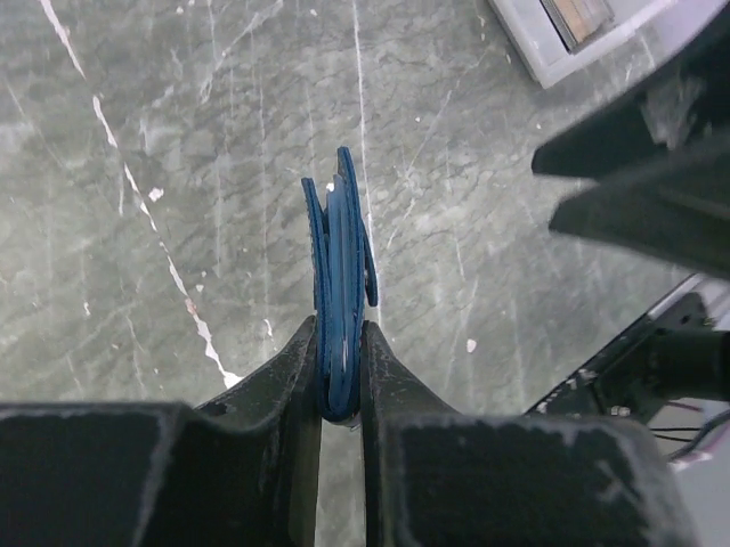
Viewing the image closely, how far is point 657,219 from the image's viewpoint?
0.161 meters

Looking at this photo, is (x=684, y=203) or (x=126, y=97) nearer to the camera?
(x=684, y=203)

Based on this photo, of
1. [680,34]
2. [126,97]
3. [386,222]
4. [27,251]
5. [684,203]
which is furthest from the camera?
[680,34]

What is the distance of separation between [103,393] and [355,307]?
0.603 ft

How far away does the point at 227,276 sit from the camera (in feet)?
0.893

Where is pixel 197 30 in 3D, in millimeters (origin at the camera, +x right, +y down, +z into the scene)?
(-106, -158, 283)

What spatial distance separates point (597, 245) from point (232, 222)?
0.340 metres

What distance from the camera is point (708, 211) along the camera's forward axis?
0.155m

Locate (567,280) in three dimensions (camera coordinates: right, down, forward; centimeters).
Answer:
(18.4, 0.4, 40.2)

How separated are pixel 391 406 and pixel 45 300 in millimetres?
229

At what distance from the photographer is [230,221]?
277 mm

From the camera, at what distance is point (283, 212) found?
293 millimetres

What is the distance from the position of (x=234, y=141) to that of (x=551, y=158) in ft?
0.622

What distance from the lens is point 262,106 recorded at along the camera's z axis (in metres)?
0.296

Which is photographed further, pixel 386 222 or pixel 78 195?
pixel 386 222

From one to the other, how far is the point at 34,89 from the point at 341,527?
1.025ft

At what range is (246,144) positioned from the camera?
11.35 inches

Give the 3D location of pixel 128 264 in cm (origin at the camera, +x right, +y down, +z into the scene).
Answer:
(-13.2, -0.6, 24.9)

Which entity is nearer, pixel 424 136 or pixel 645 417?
pixel 424 136

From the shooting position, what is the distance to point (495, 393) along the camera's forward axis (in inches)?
13.78

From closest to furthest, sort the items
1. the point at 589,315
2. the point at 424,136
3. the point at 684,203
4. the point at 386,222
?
the point at 684,203 < the point at 386,222 < the point at 424,136 < the point at 589,315

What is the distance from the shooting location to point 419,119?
351 millimetres

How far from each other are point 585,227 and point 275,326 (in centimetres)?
18.6
